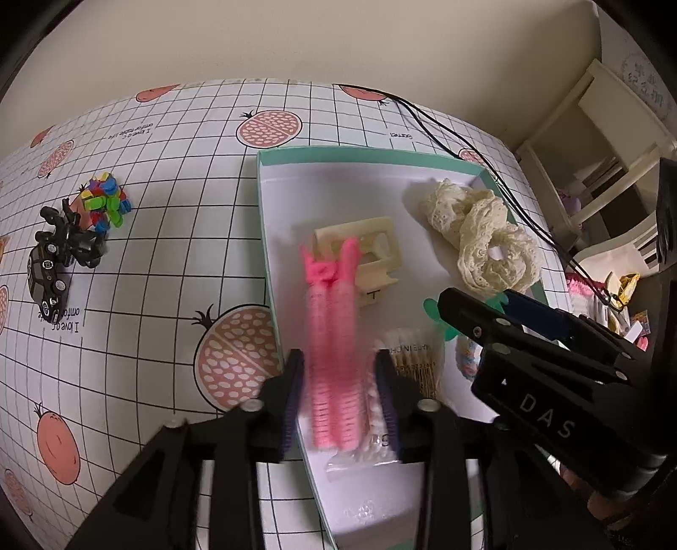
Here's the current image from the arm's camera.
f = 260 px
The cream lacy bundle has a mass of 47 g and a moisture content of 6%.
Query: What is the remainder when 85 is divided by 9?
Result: The remainder is 4, because 9 times 9 is 81.
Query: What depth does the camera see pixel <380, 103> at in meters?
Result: 0.269
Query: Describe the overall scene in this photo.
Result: A black gripper holds a pink object above a shallow white box with a green rim, which contains several small items, including a cream lacy bundle. The box sits on a white surface with a black grid and pinkish-red fruit prints, and some small black and multicolored objects lie to the left. A pale wall and some white furniture are in the background.
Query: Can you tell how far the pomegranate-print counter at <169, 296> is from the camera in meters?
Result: 0.146
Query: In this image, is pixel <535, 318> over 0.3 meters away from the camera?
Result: no
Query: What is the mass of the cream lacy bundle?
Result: The cream lacy bundle has a mass of 47 g.
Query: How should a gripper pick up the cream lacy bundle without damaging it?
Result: Pinch a thick part of the bundle gently and lift slowly so the lacy material doesn't snag or tear.
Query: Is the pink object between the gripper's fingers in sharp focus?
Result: No, it looks blurry compared with the printed surface behind it.
